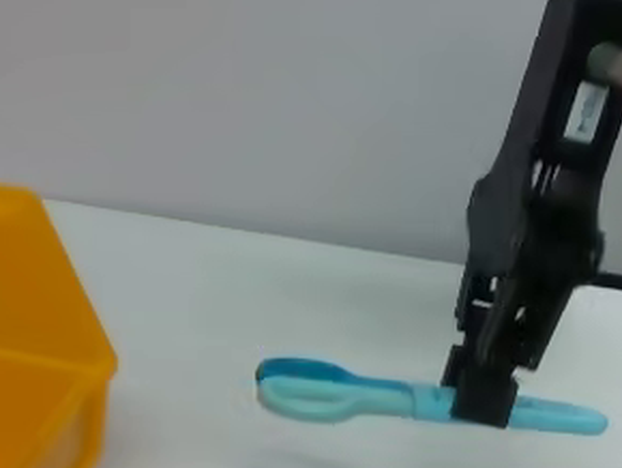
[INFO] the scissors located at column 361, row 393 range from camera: 50.6 centimeters
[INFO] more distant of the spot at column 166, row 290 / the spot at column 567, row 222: the spot at column 166, row 290
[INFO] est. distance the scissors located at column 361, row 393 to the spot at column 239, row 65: 33.0 centimeters
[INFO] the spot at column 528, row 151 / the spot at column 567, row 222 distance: 2.8 centimeters
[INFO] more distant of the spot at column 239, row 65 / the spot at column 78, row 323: the spot at column 239, row 65
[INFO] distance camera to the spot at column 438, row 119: 78.6 centimeters
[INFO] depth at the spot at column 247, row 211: 81.6 centimeters
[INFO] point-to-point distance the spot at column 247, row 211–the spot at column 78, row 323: 35.6 centimeters
